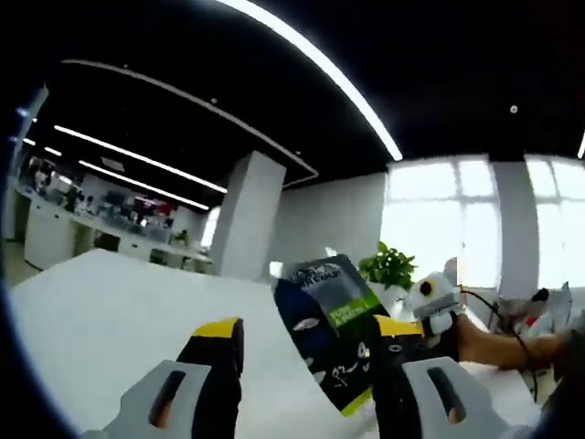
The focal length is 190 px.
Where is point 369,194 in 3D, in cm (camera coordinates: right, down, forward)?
(104.3, -56.7, 284.4)

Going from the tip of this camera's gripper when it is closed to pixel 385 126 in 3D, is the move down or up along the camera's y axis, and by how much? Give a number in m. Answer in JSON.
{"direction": "up", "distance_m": 1.238}

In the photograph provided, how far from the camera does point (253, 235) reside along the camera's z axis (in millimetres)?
2864

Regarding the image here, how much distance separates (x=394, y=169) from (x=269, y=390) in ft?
10.372

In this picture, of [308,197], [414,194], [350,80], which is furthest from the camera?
[308,197]

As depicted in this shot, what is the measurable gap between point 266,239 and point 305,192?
1352 mm

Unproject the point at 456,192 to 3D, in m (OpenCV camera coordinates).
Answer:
(2.057, -0.513, 1.945)

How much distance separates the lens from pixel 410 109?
1741mm

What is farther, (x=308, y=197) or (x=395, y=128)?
(x=308, y=197)

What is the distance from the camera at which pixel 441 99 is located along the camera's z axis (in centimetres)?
140.8

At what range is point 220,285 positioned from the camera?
2.452ft

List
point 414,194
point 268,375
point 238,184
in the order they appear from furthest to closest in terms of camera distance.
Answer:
point 238,184 > point 414,194 > point 268,375

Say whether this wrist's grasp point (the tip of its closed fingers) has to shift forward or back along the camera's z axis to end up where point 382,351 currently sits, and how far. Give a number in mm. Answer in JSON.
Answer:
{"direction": "back", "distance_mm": 57}

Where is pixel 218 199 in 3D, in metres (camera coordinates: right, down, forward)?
(-2.258, -0.842, 4.862)

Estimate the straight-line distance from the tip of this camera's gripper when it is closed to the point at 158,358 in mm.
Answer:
188

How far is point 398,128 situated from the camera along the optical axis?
210.3 cm

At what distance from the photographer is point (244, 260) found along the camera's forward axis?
2746 mm

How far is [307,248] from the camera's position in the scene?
3.356 metres

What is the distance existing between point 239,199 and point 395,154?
7.513 ft

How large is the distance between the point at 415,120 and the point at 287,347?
2.705 m

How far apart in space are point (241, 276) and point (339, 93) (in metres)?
2.765

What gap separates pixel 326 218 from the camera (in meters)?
3.279

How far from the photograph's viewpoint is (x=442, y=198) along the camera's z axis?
207.9 cm

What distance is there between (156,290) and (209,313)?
172 mm

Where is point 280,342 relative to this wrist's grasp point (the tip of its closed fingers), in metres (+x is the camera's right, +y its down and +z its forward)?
(-0.038, 0.152, 0.185)

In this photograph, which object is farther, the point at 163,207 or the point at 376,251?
the point at 163,207

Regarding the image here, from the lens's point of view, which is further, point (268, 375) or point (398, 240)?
point (398, 240)
